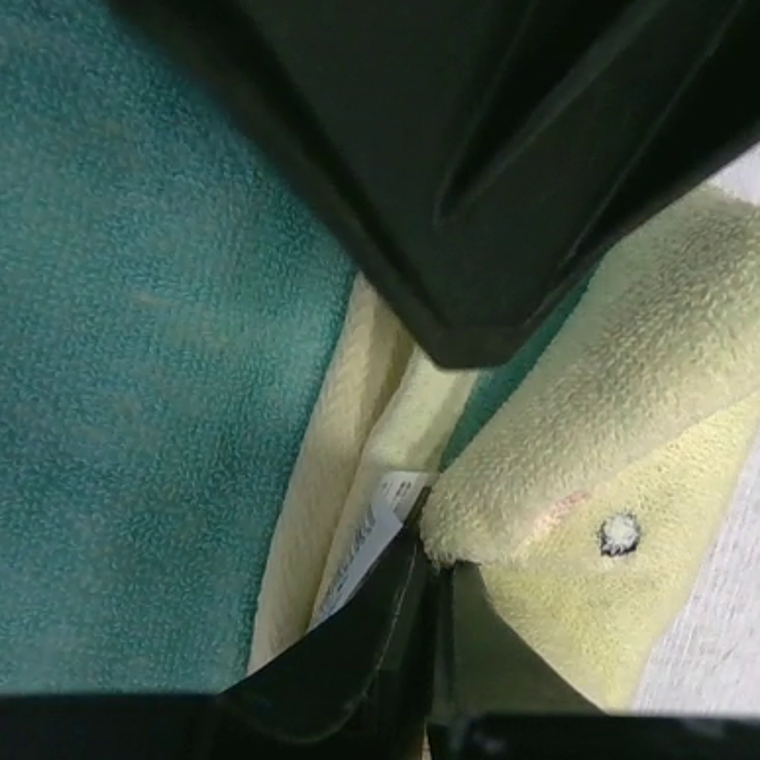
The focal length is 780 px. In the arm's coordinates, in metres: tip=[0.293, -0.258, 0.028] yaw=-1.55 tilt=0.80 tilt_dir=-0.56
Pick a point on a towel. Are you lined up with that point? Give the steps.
Towel: pixel (588, 495)
Spot straight below the gripper: (411, 548)
Error right in the image ≈ 0.021 m
Error up in the image ≈ 0.016 m
Image right, in the arm's axes = (cos(yaw), sin(yaw)) = (cos(-1.55), sin(-1.55)) = (0.021, -1.000)
Image up, in the arm's axes = (-sin(yaw), cos(yaw)) = (1.000, 0.021)
Move = error right × image right + error up × image up = 0.021 × (0.021, -1.000) + 0.016 × (1.000, 0.021) = (0.016, -0.021) m
Goal = tip + move = (0.293, -0.258) + (0.016, -0.021) = (0.309, -0.279) m
Distance to move = √(0.016² + (-0.021)²) = 0.026 m
Lined up (within 0.02 m)? 0.026 ≥ 0.02, so no
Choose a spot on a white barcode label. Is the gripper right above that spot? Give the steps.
White barcode label: pixel (395, 495)
Spot straight below the gripper: (411, 548)
Error right in the image ≈ -0.012 m
Error up in the image ≈ 0.017 m
Image right, in the arm's axes = (cos(yaw), sin(yaw)) = (cos(-1.55), sin(-1.55)) = (0.021, -1.000)
Image up, in the arm's axes = (-sin(yaw), cos(yaw)) = (1.000, 0.021)
Move = error right × image right + error up × image up = -0.012 × (0.021, -1.000) + 0.017 × (1.000, 0.021) = (0.017, 0.012) m
Goal = tip + move = (0.293, -0.258) + (0.017, 0.012) = (0.310, -0.246) m
Distance to move = √(0.017² + 0.012²) = 0.021 m
Lined up (within 0.02 m)? 0.021 ≥ 0.02, so no
